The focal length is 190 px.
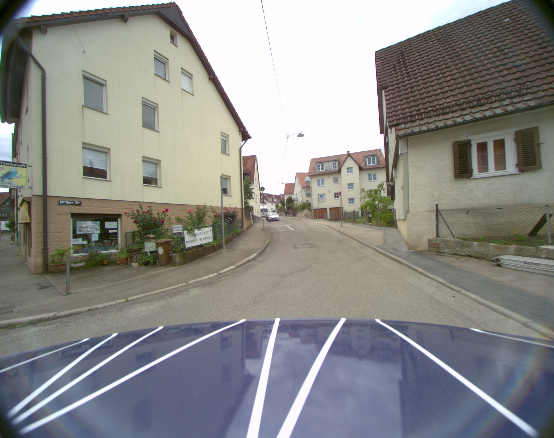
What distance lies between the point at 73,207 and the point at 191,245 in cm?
513

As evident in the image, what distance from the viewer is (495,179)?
5437mm

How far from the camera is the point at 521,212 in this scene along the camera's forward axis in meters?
5.20

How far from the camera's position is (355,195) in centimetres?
3289

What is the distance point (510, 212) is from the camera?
528 cm

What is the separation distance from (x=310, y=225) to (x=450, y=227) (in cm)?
1491

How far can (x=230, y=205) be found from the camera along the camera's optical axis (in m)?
14.1

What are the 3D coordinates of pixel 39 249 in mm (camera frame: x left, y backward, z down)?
(8553, -6964, 993)

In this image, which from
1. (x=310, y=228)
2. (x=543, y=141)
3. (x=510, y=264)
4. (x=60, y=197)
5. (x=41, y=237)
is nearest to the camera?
(x=510, y=264)

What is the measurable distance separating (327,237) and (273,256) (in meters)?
4.67

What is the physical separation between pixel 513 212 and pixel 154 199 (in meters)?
13.6

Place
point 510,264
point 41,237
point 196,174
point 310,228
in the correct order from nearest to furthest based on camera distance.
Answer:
point 510,264 → point 41,237 → point 196,174 → point 310,228

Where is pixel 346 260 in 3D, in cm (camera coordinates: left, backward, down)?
(-226, -636, 130)

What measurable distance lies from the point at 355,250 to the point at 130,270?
8.59 meters

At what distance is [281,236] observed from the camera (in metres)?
13.3

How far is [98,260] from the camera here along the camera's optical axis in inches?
309

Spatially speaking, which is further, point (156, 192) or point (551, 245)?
point (156, 192)

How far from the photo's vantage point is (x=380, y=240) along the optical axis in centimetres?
906

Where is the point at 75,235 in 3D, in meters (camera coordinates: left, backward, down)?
(8.20, -7.89, 0.58)

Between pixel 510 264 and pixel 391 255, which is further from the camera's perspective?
pixel 391 255

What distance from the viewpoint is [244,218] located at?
1516cm

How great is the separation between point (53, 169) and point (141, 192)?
9.51ft
